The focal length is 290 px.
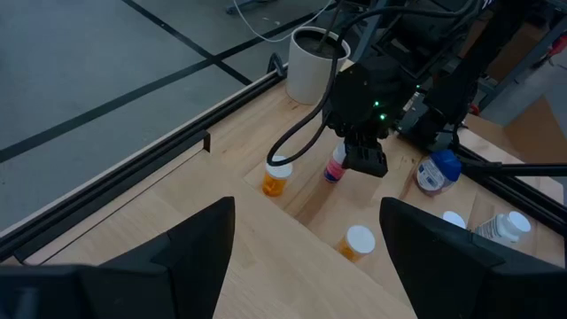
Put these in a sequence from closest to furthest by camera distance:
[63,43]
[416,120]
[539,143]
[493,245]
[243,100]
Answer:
[493,245], [243,100], [416,120], [539,143], [63,43]

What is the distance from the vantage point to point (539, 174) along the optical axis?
0.583m

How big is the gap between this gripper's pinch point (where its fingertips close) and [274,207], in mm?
229

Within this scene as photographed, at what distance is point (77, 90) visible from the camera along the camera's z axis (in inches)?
64.84

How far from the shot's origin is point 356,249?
418mm

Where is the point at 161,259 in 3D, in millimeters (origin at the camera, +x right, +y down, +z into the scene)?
(-26, 20, 60)

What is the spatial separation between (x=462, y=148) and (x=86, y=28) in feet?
8.077

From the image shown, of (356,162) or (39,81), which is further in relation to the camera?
(39,81)

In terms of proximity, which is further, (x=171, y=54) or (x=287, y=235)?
(x=171, y=54)

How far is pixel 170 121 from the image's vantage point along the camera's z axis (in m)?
1.666

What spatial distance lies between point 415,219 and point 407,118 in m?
0.691

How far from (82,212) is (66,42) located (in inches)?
81.46

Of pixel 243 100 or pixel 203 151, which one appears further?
pixel 243 100

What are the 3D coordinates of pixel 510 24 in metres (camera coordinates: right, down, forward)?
(0.373, -0.228, 0.469)

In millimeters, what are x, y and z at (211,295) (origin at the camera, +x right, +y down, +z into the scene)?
(-21, 38, 82)

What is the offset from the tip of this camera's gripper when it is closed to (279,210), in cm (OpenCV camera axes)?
(-1.7, 3.7, 22.5)

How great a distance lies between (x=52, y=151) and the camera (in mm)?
1367

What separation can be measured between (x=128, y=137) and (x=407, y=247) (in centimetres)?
168.7

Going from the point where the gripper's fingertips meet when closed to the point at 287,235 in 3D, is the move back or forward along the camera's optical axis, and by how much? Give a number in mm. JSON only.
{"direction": "forward", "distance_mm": 208}

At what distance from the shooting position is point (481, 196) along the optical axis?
64.4 centimetres

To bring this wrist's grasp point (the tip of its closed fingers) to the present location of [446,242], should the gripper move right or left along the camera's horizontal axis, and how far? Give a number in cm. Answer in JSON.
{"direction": "right", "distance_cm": 3.0}

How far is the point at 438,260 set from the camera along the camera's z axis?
74 millimetres

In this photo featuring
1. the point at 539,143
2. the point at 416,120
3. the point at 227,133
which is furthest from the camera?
the point at 539,143

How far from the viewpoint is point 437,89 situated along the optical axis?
0.601 meters

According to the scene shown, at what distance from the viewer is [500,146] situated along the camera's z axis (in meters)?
1.566

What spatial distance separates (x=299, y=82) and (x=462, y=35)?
37.5 centimetres

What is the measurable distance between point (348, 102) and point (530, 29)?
96.23 inches
